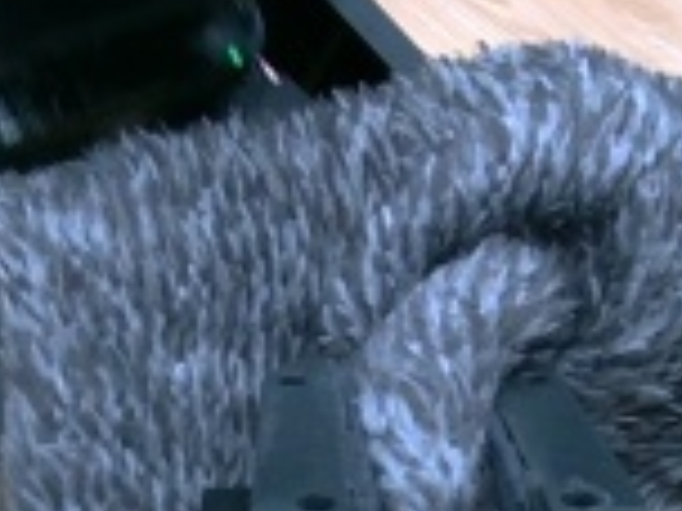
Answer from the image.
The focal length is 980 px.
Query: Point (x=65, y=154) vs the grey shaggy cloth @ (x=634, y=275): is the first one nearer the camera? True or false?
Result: False.
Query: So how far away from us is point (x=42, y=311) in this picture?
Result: 9.2 cm.
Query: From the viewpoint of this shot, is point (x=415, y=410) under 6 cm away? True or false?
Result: False.
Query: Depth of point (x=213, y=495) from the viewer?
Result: 8.6 cm.
